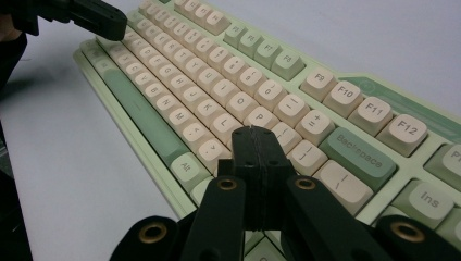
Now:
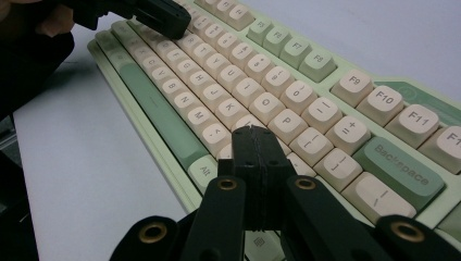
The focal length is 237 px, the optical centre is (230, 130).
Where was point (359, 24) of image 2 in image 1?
[330, 24]
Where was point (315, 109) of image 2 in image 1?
[285, 105]
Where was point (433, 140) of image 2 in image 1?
[386, 128]
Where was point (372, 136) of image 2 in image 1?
[336, 127]
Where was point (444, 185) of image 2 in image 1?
[396, 167]
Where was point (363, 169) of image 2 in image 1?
[328, 157]
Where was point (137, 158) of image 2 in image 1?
[124, 159]
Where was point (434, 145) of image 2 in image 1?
[387, 132]
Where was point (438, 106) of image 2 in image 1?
[393, 97]
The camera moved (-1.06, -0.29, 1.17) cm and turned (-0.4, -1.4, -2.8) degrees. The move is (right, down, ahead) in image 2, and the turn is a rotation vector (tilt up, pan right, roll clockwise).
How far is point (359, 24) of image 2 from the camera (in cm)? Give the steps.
Same point in image 1: (330, 24)
Lens distortion: small
With the camera's turn undone = (330, 24) rotated by (0.4, 1.4, 2.8) degrees = (342, 26)
Shift in x = 342 − 359 = -17 px
Pixels from centre = 342 − 230 = 112 px
Depth = (focal length × move right − pixels from centre × move ahead) ÷ shift = (237 × (-1.06) − 112 × 1.17) ÷ (-17) = (-251.22 − 131.04) ÷ (-17) = -382.26 ÷ (-17) = 22.5 cm
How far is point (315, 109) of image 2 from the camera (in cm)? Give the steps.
Same point in image 1: (285, 105)
Lens distortion: small
With the camera's turn undone = (285, 105) rotated by (0.4, 1.4, 2.8) degrees = (292, 106)
Shift in x = 292 − 315 = -23 px
Pixels from centre = 292 − 230 = 62 px
Depth = (focal length × move right − pixels from centre × move ahead) ÷ shift = (237 × (-1.06) − 62 × 1.17) ÷ (-23) = (-251.22 − 72.54) ÷ (-23) = -323.76 ÷ (-23) = 14.1 cm
